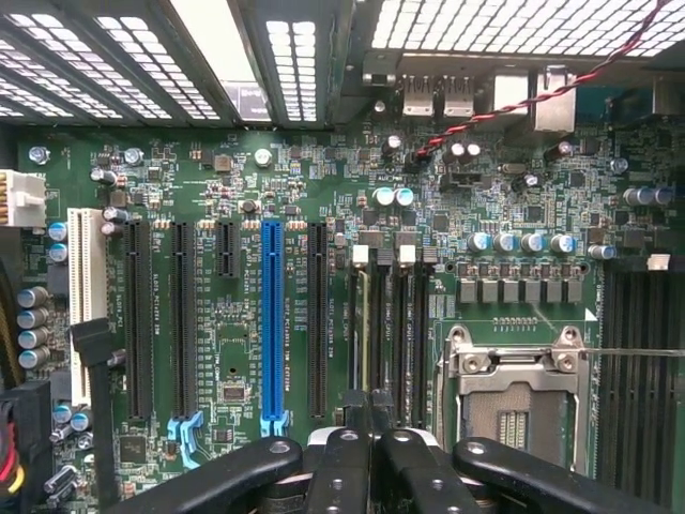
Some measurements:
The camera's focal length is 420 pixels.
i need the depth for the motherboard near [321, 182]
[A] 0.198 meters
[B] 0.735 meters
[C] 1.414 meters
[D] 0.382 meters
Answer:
[A] 0.198 meters
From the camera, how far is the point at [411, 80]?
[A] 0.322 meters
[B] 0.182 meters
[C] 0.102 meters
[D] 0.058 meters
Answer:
[B] 0.182 meters
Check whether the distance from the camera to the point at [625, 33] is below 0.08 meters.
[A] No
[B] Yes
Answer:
[A] No
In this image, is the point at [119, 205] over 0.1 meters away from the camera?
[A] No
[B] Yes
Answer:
[B] Yes
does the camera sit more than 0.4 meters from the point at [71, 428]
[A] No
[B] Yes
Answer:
[A] No
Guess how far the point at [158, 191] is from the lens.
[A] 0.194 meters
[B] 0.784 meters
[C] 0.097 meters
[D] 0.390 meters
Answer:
[A] 0.194 meters
